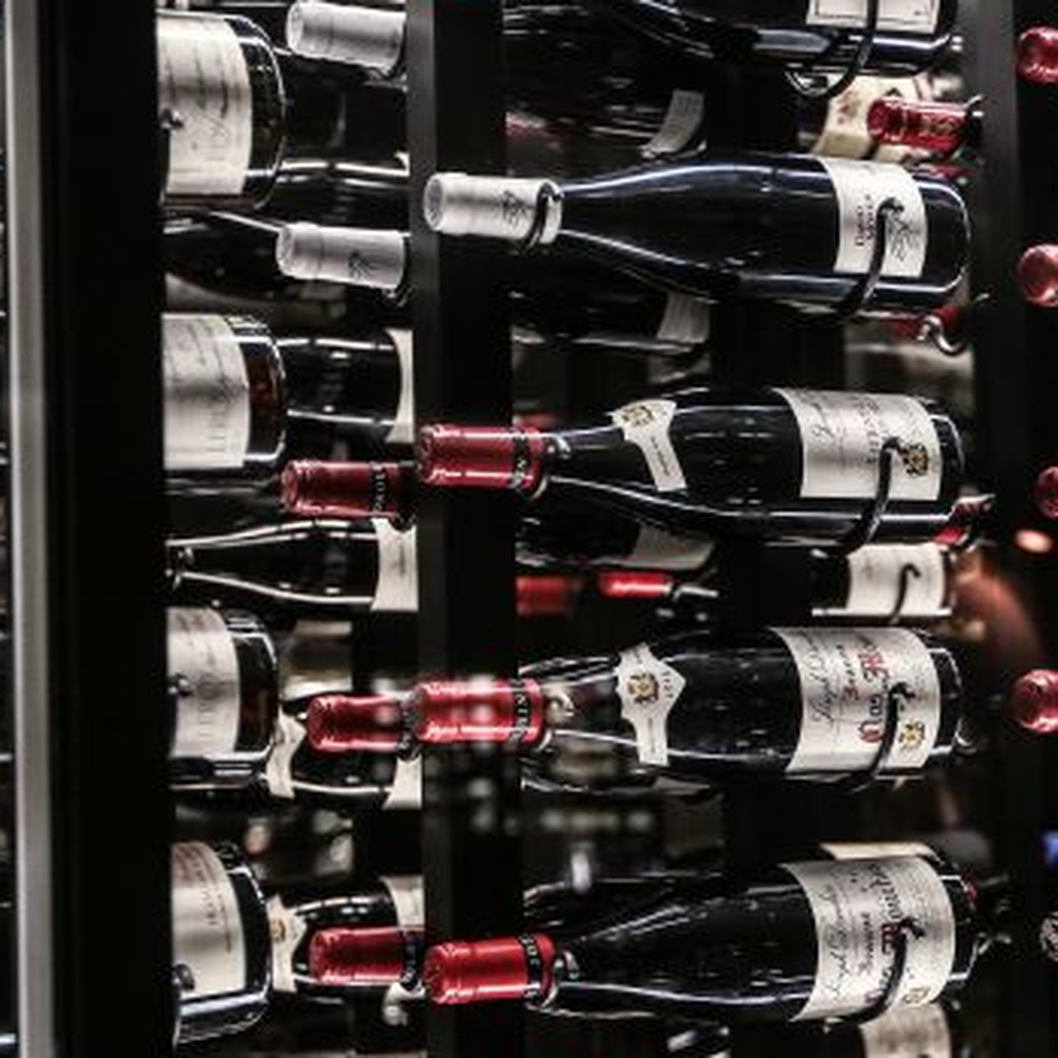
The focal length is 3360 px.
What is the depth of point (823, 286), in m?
1.588
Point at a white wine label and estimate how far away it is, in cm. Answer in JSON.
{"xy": [204, 104], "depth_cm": 142.3}
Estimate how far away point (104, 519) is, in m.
1.280
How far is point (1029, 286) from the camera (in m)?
1.621
